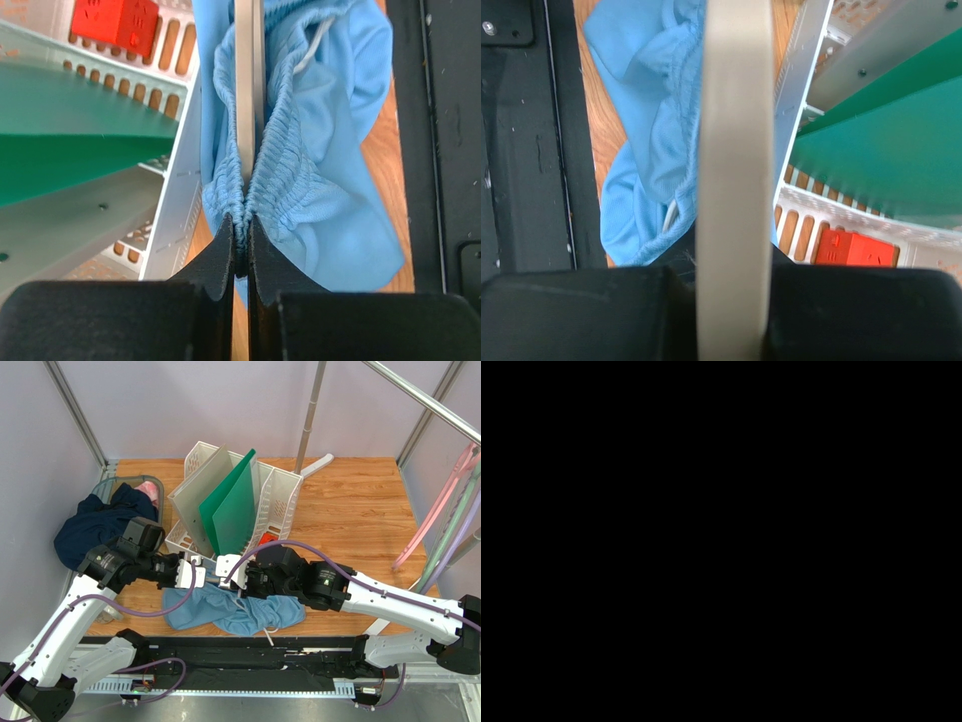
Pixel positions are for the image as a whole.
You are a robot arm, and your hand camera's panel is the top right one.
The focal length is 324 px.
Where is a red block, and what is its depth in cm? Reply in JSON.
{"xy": [851, 248], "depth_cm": 35.1}
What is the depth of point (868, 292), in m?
0.03
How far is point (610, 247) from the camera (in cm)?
33.2
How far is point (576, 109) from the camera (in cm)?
33.6
